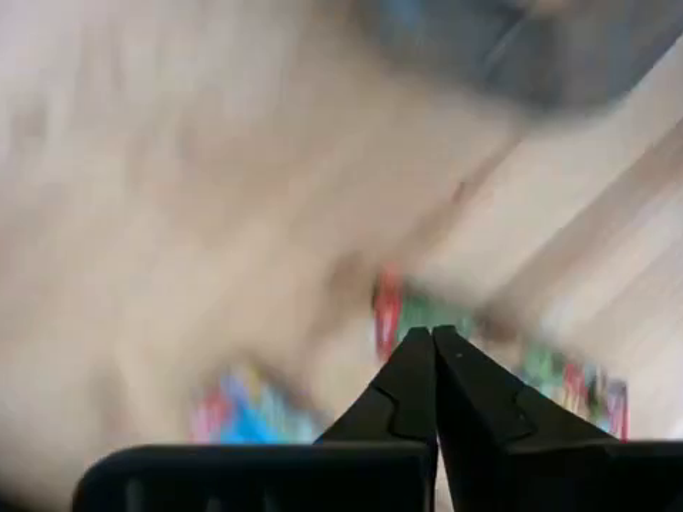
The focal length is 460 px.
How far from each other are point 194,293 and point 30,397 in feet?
0.245

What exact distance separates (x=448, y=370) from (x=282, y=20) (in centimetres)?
13.8

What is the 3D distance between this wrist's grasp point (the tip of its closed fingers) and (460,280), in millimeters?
103

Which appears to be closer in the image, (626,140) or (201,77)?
(201,77)

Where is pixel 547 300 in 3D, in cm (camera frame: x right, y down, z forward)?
(9.9, 2.2, 21.4)

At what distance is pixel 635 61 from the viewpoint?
187mm

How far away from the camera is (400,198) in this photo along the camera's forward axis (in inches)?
7.43

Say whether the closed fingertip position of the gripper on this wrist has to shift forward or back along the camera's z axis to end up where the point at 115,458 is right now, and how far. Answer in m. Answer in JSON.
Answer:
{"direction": "back", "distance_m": 0.070}

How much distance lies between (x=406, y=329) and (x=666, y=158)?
14.7 centimetres

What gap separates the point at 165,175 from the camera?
0.568 ft

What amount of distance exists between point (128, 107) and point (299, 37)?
64 millimetres

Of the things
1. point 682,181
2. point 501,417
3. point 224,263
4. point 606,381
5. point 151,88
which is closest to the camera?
point 501,417

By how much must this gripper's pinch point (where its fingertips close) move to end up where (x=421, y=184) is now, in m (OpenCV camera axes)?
(0.013, -0.050, 0.081)

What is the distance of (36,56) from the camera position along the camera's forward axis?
0.519ft

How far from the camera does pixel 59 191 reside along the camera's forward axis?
0.170 m

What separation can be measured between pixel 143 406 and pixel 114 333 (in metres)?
0.034

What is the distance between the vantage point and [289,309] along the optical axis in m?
0.194

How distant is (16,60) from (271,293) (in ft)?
0.374

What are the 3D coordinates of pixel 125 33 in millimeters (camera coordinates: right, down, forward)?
(-71, -74, 159)

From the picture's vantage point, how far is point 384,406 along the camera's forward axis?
2.65 inches

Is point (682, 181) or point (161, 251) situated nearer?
point (161, 251)

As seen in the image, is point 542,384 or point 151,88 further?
point 542,384

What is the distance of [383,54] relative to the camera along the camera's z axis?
0.172 meters

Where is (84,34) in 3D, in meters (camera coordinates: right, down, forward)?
(-0.083, -0.072, 0.158)

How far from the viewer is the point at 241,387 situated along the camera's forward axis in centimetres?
20.0

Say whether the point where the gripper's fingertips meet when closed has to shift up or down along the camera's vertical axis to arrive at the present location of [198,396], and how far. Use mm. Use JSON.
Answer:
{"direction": "down", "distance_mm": 38}

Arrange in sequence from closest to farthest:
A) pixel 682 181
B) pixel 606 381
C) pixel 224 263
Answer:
pixel 224 263, pixel 682 181, pixel 606 381
